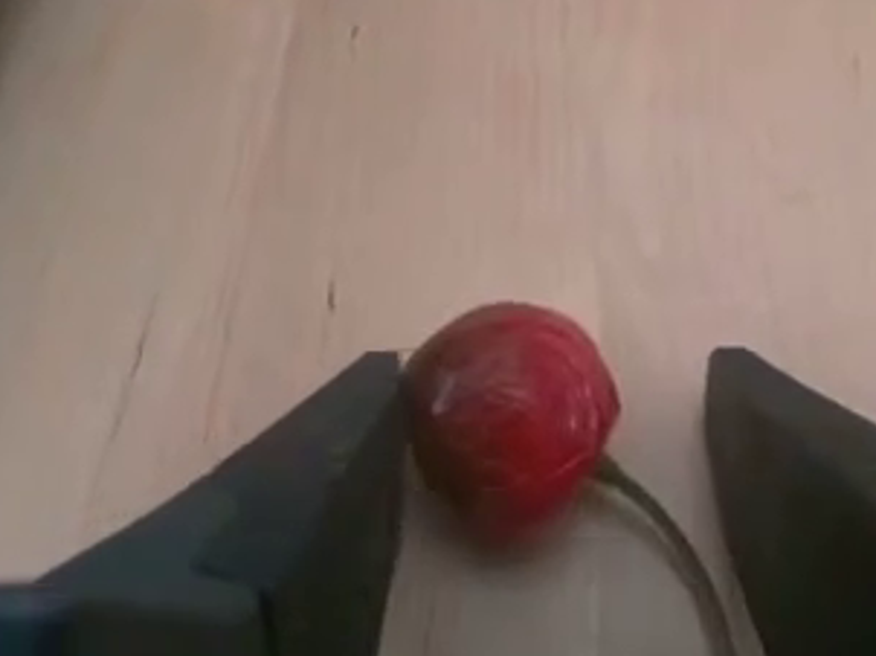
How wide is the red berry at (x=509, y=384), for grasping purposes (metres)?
0.020 metres

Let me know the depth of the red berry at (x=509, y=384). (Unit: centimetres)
8.6 centimetres

